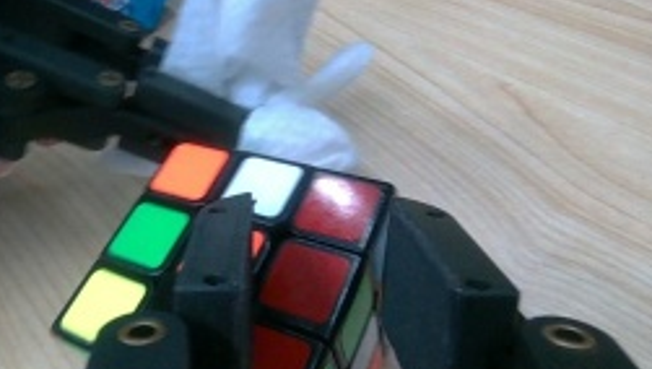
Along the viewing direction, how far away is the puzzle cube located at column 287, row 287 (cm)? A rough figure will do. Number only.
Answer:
9
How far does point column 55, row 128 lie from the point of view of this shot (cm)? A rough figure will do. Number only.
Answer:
12
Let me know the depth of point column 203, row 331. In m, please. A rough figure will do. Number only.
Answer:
0.07
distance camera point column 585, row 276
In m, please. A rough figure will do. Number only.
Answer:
0.16
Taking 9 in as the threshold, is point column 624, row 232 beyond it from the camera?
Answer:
no
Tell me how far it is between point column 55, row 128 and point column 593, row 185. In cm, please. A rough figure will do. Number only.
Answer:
15
